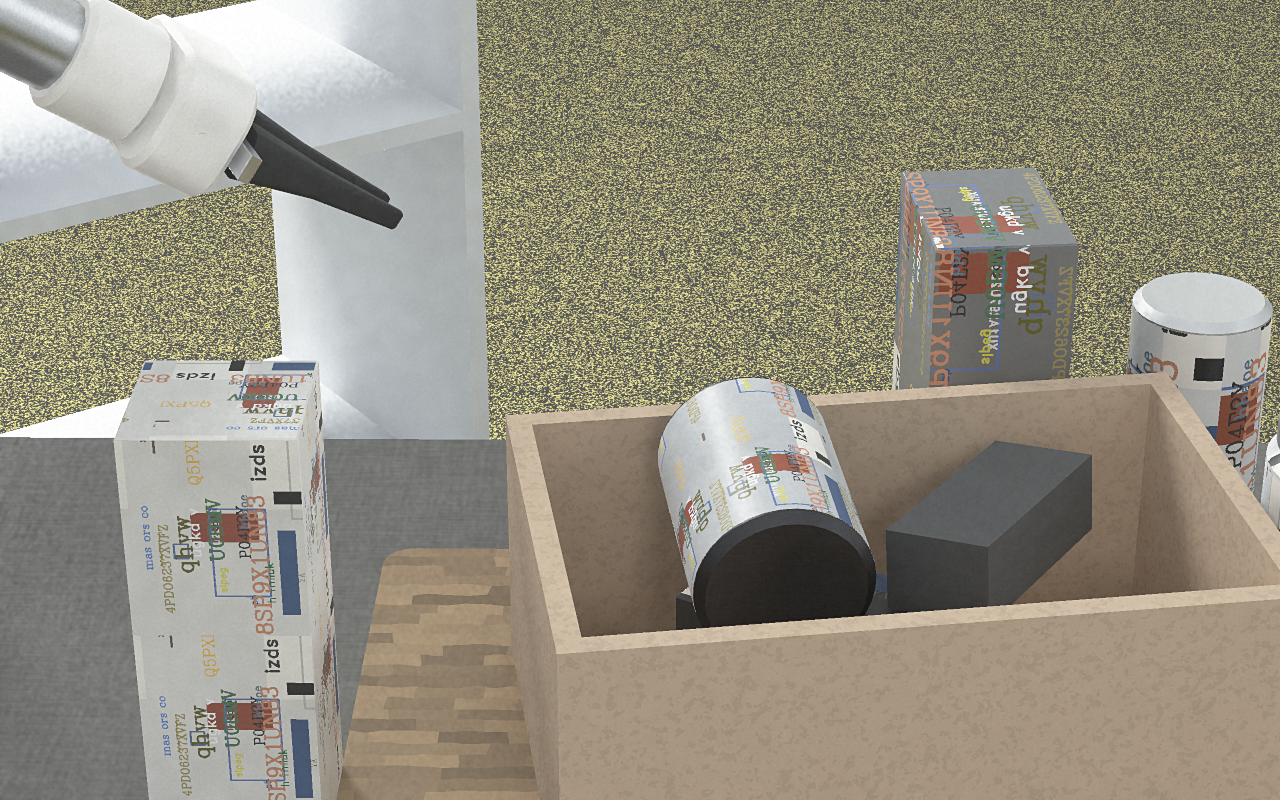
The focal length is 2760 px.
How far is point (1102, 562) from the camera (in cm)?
127.7
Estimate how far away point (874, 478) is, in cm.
124.0
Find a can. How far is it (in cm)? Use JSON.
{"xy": [762, 508], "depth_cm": 108.3}
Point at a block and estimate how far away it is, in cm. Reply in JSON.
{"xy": [989, 529], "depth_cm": 112.6}
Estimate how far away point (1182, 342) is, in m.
1.29
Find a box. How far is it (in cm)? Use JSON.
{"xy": [231, 580], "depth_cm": 106.1}
